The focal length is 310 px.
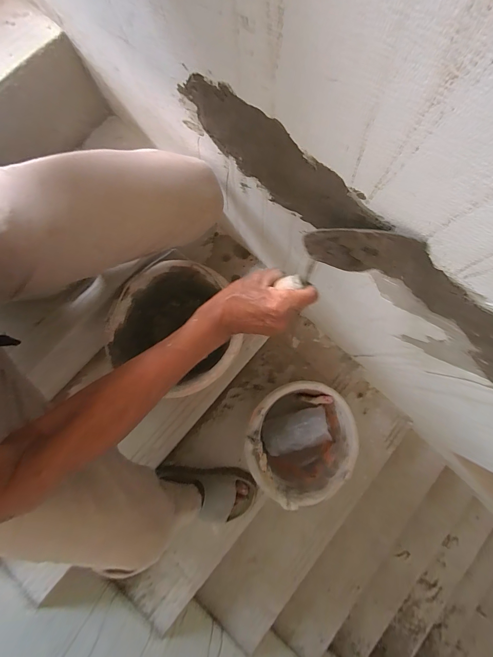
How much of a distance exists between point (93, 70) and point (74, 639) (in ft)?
3.45

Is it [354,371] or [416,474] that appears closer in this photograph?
[354,371]

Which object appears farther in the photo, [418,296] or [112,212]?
[112,212]

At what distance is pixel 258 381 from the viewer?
91.7 cm

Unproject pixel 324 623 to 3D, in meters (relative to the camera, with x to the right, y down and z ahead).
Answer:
(0.266, 0.941, 1.163)

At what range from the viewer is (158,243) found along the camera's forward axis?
0.44m

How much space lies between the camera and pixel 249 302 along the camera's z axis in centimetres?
35.9

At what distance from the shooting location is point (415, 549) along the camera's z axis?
4.359ft

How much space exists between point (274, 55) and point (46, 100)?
1.712 feet

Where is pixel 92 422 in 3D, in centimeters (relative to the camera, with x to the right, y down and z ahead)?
(-14.5, 8.4, 32.1)

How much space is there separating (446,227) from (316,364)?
0.72m

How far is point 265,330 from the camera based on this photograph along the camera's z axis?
1.261 ft

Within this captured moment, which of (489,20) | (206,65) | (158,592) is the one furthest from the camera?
(158,592)

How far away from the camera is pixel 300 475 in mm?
789

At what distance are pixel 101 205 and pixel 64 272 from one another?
4.12 inches

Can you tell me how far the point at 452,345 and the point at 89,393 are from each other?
0.43 m

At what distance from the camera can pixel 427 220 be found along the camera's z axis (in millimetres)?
223

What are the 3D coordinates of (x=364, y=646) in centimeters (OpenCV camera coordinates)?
(44.1, 113.1, 130.1)

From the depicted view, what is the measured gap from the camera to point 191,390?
1.928ft

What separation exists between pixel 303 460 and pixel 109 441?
0.62 metres

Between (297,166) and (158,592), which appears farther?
(158,592)

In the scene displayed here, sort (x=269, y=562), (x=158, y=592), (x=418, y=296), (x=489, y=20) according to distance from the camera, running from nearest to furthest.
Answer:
1. (x=489, y=20)
2. (x=418, y=296)
3. (x=158, y=592)
4. (x=269, y=562)

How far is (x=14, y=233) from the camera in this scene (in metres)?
0.34
